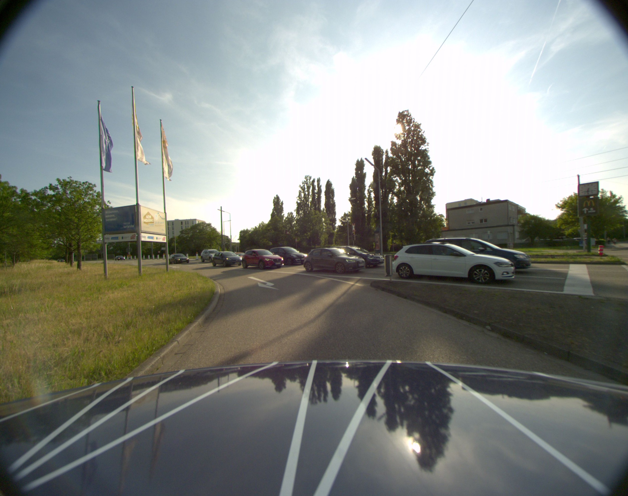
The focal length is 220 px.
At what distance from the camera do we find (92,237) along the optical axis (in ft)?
68.0

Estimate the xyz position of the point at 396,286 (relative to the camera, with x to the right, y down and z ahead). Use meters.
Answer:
(2.85, 1.26, 7.77)

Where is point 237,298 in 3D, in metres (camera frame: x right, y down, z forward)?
(-2.78, 1.69, 7.85)

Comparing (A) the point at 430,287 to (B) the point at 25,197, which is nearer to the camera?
(A) the point at 430,287

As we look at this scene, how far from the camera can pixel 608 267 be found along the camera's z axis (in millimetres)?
10430

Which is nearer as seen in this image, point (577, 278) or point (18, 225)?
point (577, 278)

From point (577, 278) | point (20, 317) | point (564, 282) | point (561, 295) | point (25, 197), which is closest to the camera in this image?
point (20, 317)

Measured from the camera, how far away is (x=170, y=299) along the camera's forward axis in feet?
22.0

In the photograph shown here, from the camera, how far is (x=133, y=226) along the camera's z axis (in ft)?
42.0

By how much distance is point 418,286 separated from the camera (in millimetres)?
8089

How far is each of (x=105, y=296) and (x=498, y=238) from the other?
70388 mm

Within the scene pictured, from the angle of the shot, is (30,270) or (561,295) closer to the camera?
(561,295)

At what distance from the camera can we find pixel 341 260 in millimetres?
11784

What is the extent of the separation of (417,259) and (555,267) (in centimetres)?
855

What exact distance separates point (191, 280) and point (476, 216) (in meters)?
69.1

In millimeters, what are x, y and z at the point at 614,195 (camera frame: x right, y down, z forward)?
(51296, -9384, 37810)

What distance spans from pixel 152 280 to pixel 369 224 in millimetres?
58340

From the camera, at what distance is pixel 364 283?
9.21 m

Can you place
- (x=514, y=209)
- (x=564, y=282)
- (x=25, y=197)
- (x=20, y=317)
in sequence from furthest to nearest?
1. (x=514, y=209)
2. (x=25, y=197)
3. (x=564, y=282)
4. (x=20, y=317)

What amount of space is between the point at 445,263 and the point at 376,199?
5031 centimetres

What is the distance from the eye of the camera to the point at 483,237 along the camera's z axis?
2231 inches

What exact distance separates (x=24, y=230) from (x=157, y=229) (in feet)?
60.4

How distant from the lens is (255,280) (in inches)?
476
